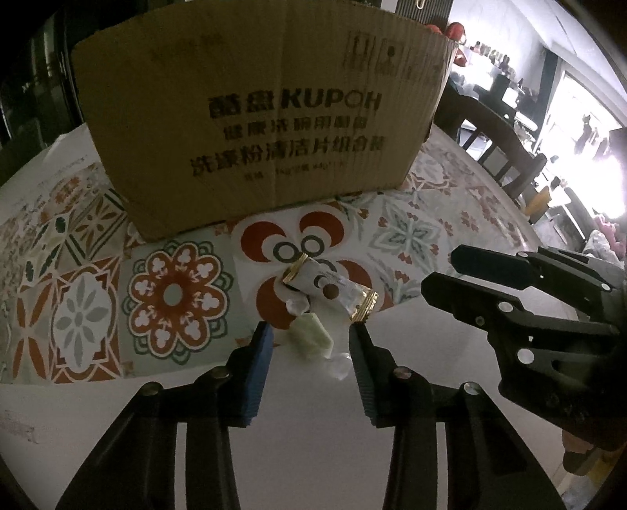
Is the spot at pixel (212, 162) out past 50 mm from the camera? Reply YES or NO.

YES

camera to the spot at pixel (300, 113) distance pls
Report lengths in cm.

11.6 cm

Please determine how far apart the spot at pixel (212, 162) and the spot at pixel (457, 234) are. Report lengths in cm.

21.2 cm

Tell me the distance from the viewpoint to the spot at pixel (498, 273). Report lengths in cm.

10.9 cm

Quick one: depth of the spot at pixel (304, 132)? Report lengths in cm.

12.8 cm

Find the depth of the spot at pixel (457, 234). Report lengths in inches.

7.8 in

